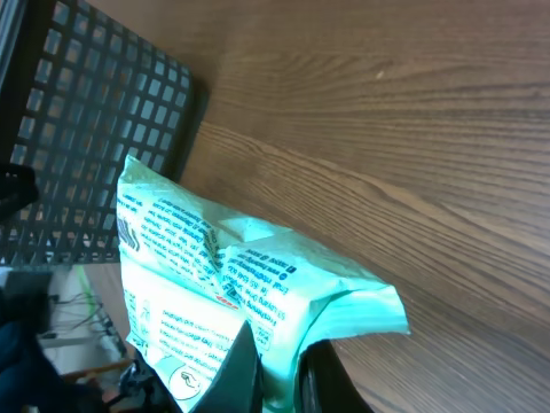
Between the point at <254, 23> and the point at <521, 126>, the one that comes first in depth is the point at <521, 126>.
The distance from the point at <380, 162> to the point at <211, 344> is 29.3 centimeters.
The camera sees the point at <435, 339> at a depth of 29.3 centimeters.
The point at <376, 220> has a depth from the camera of 35.1 centimeters.
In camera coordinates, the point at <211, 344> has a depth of 10.7 centimeters.
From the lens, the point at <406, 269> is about 32.1 centimeters away.
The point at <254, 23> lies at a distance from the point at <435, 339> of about 50.1 centimeters.
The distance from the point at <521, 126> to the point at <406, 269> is 14.4 centimeters.
